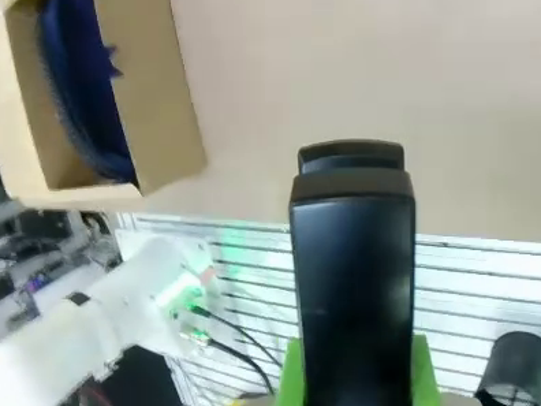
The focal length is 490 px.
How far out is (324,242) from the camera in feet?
0.338

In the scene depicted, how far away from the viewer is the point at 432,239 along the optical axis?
1.711ft

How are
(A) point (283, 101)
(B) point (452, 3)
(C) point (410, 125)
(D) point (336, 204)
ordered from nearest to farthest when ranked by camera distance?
(D) point (336, 204) → (B) point (452, 3) → (C) point (410, 125) → (A) point (283, 101)

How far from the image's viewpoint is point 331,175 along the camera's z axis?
10.9 centimetres

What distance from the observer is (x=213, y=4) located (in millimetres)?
410

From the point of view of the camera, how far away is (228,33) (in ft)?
1.350

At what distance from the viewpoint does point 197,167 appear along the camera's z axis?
0.474 m

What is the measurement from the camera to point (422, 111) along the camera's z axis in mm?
337

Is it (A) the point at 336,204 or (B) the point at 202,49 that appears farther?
(B) the point at 202,49

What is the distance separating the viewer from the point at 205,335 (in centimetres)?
75.6

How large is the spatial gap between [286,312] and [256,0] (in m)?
0.451

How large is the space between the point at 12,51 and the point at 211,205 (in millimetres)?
292

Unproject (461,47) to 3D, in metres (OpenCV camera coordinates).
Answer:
(0.125, -0.107, 0.303)

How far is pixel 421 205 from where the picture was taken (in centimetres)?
36.4

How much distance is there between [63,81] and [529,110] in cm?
39.9

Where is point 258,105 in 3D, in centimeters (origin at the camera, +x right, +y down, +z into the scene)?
(-1.1, -8.4, 42.1)

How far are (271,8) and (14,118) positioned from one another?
0.358 meters

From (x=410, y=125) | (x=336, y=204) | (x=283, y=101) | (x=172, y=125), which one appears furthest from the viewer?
(x=172, y=125)

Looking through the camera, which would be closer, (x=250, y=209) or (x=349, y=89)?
(x=349, y=89)

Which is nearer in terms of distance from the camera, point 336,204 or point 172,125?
point 336,204

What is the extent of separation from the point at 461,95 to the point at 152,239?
60.5 centimetres

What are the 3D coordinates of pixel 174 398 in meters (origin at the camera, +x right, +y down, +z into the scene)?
(-0.490, 0.938, 2.242)

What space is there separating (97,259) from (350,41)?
2.333m
